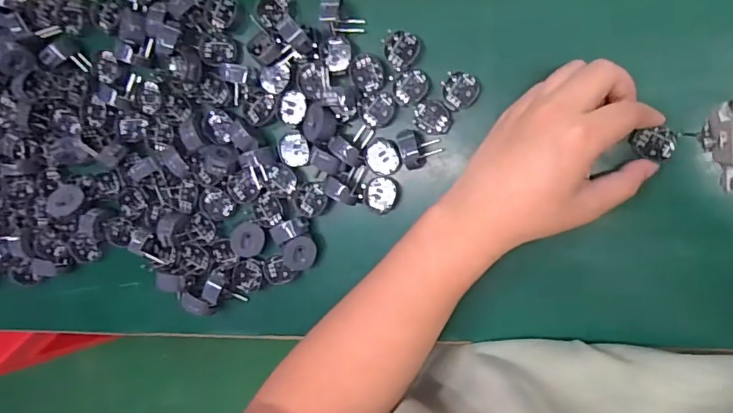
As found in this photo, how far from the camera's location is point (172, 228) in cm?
42.2

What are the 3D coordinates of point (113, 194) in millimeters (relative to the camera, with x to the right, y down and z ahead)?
(-214, -10, 455)

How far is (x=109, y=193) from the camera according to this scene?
454 mm

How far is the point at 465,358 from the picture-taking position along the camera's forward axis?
0.39m

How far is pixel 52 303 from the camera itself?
52.7 centimetres

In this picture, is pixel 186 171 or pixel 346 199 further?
pixel 186 171

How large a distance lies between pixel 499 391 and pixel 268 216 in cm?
22.1

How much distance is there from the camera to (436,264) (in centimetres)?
32.5

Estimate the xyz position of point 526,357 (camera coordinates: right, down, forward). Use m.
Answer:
(0.116, 0.109, 0.347)

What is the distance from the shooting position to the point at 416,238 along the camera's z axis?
0.34m

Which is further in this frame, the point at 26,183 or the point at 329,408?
the point at 26,183

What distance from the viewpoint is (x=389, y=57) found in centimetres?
37.0

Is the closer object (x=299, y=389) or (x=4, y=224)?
(x=299, y=389)

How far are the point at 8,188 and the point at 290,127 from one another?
0.868 feet

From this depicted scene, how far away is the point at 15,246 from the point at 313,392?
308mm

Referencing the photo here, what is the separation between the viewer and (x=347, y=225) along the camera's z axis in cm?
40.6

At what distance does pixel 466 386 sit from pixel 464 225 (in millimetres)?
132

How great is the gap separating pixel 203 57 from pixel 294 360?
24.5 cm

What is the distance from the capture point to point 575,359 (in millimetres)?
333

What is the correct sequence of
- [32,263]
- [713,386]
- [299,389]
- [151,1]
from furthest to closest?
[32,263] > [151,1] > [299,389] > [713,386]

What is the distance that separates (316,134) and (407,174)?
0.08 metres

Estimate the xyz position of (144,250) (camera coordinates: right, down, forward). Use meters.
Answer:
(-0.181, 0.037, 0.436)

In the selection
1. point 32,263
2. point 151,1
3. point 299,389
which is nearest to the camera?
point 299,389
